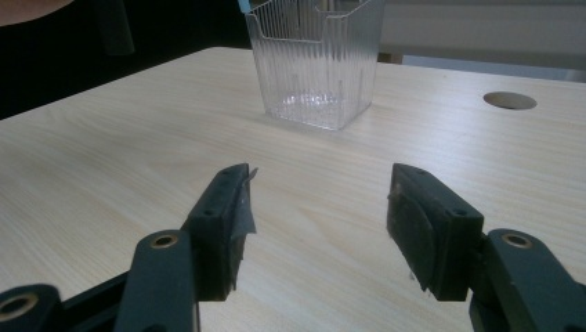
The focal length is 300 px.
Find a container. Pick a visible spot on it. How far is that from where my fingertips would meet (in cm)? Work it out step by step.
Where the fingertips would meet: pixel (316, 183), depth ≈ 11.2 cm
Container: pixel (315, 58), depth ≈ 26.6 cm
Ahead = object depth - fingertip depth = 26.6 - 11.2 = 15.4 cm
Right of the fingertips ≈ 1.2 cm
Down from the fingertips ≈ -10.1 cm
Distance = √(ahead² + right² + down²) = √(15.4² + 1.2² + (-10.1)²) = 18.5 cm
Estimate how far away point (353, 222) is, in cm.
20.0
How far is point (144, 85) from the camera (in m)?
0.460
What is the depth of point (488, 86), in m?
0.360
